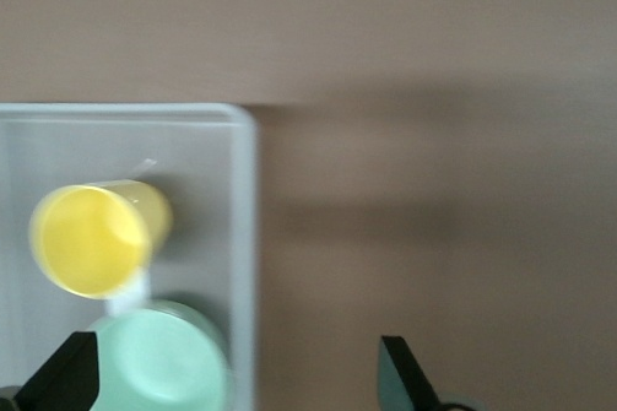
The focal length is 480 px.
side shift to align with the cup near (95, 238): left: 0.12 metres
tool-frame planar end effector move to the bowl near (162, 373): left: 0.08 metres / down: 0.12 metres
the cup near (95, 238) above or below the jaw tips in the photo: above
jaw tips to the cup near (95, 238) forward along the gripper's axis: 0.18 metres
